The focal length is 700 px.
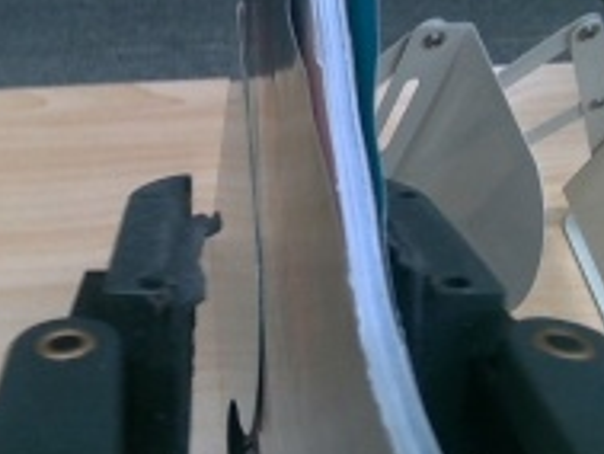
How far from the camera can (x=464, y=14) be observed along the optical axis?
145.2cm

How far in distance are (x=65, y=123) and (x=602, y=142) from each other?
29.9 cm

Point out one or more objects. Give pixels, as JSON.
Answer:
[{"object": "magazine", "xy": [305, 292]}]

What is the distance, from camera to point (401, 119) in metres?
0.323

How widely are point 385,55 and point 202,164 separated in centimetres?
15.5

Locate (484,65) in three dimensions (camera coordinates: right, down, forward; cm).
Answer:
(6.8, -6.1, 27.2)

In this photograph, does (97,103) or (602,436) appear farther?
(97,103)

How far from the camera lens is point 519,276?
0.268 meters

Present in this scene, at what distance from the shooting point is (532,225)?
0.258 metres

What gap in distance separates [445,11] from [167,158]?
3.849 ft

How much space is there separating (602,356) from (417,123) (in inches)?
10.08

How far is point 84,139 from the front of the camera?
40.1 cm

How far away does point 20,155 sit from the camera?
1.273ft

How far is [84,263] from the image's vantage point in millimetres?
362

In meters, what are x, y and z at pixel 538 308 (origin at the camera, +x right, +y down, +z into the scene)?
(0.127, 0.044, 0.404)

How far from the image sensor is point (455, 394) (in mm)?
82

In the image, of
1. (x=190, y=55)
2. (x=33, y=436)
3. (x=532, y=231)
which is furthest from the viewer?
(x=190, y=55)

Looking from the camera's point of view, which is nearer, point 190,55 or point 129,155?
point 129,155
